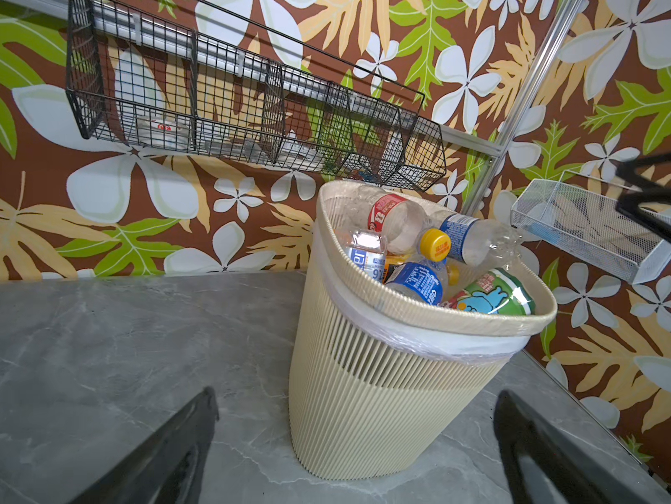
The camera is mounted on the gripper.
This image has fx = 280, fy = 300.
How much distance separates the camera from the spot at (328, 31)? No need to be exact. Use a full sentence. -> The estimated depth of the spot at (328, 31) from the camera is 20 inches.
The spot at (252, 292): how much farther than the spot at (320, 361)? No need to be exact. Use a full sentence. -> With the spot at (320, 361) set to zero depth, the spot at (252, 292) sits at 13 inches.
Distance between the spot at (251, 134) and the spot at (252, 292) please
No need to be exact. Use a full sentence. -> As the crow flies, the spot at (251, 134) to the spot at (252, 292) is 12 inches.
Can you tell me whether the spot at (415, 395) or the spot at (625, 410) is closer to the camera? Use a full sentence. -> Of the spot at (415, 395) and the spot at (625, 410), the one in front from the camera's view is the spot at (415, 395).
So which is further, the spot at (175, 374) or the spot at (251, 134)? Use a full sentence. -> Between the spot at (175, 374) and the spot at (251, 134), the one lying at greater depth is the spot at (251, 134).
